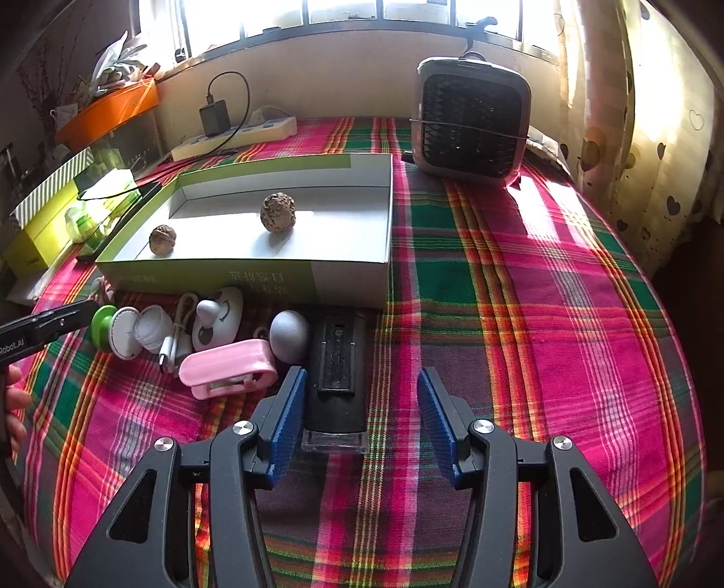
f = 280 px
Is the surface at [240, 204] nearer the camera than the surface at [569, 321], or is it the reverse?
1) the surface at [240, 204] 2) the surface at [569, 321]
Answer: 2
does the surface at [384, 93] exceed 10 inches in distance from the camera
1) No 2) Yes
Answer: 2
Can you tell how far the surface at [533, 280] is from the camera?
1) 12.7 inches 2) 6.6 inches
Answer: 2
